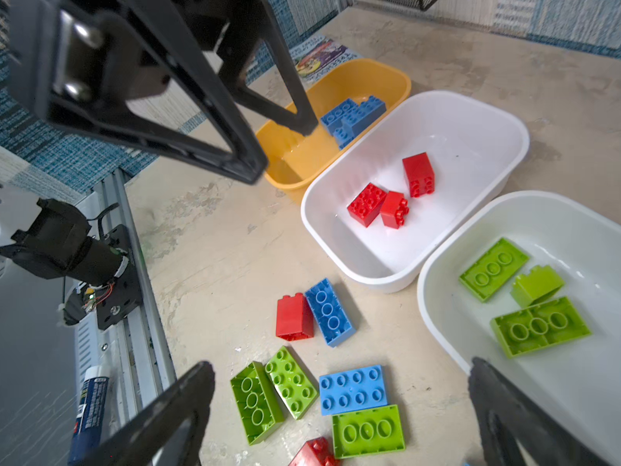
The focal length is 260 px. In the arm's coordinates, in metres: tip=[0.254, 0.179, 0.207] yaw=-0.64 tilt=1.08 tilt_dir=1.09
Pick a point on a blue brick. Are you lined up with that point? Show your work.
Blue brick: pixel (352, 390)
Going straight down, the gripper lands at: (394, 402)
Offset right in the picture ≈ -0.037 m
Offset up in the picture ≈ 0.009 m
Picture right, in the arm's axes = (cos(yaw), sin(yaw)) = (cos(-0.64), sin(-0.64)) = (0.802, -0.597)
Picture up, in the arm's axes = (-sin(yaw), cos(yaw)) = (0.597, 0.802)
Move = offset right · picture right + offset up · picture up = -0.037 · (0.802, -0.597) + 0.009 · (0.597, 0.802) = (-0.024, 0.029) m
New position = tip + move = (0.254, 0.179) + (-0.024, 0.029) = (0.230, 0.208) m
Distance to move = √((-0.024)² + 0.029²) = 0.038 m
Lined up (within 0.02 m)? 0.038 ≥ 0.02, so no
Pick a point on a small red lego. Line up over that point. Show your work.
Small red lego: pixel (419, 172)
Going straight down, the gripper lands at: (394, 402)
Offset right in the picture ≈ 0.062 m
Offset up in the picture ≈ 0.227 m
Picture right, in the arm's axes = (cos(yaw), sin(yaw)) = (cos(-0.64), sin(-0.64)) = (0.802, -0.597)
Picture up, in the arm's axes = (-sin(yaw), cos(yaw)) = (0.597, 0.802)
Move = offset right · picture right + offset up · picture up = 0.062 · (0.802, -0.597) + 0.227 · (0.597, 0.802) = (0.185, 0.145) m
New position = tip + move = (0.254, 0.179) + (0.185, 0.145) = (0.439, 0.324) m
Distance to move = √(0.185² + 0.145²) = 0.235 m
Lined up to begin with (within 0.02 m)? 0.235 ≥ 0.02, so no
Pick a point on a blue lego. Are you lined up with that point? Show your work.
Blue lego: pixel (328, 313)
Going straight down, the gripper lands at: (394, 402)
Offset right in the picture ≈ -0.063 m
Offset up in the picture ≈ 0.081 m
Picture right, in the arm's axes = (cos(yaw), sin(yaw)) = (cos(-0.64), sin(-0.64)) = (0.802, -0.597)
Picture up, in the arm's axes = (-sin(yaw), cos(yaw)) = (0.597, 0.802)
Move = offset right · picture right + offset up · picture up = -0.063 · (0.802, -0.597) + 0.081 · (0.597, 0.802) = (-0.002, 0.103) m
New position = tip + move = (0.254, 0.179) + (-0.002, 0.103) = (0.252, 0.282) m
Distance to move = √((-0.002)² + 0.103²) = 0.103 m
Lined up (within 0.02 m)? 0.103 ≥ 0.02, so no
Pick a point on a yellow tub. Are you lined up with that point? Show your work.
Yellow tub: pixel (300, 156)
Going straight down, the gripper lands at: (394, 402)
Offset right in the picture ≈ -0.121 m
Offset up in the picture ≈ 0.342 m
Picture right, in the arm's axes = (cos(yaw), sin(yaw)) = (cos(-0.64), sin(-0.64)) = (0.802, -0.597)
Picture up, in the arm's axes = (-sin(yaw), cos(yaw)) = (0.597, 0.802)
Move = offset right · picture right + offset up · picture up = -0.121 · (0.802, -0.597) + 0.342 · (0.597, 0.802) = (0.107, 0.347) m
New position = tip + move = (0.254, 0.179) + (0.107, 0.347) = (0.361, 0.526) m
Distance to move = √(0.107² + 0.347²) = 0.363 m
Lined up (within 0.02 m)? 0.363 ≥ 0.02, so no
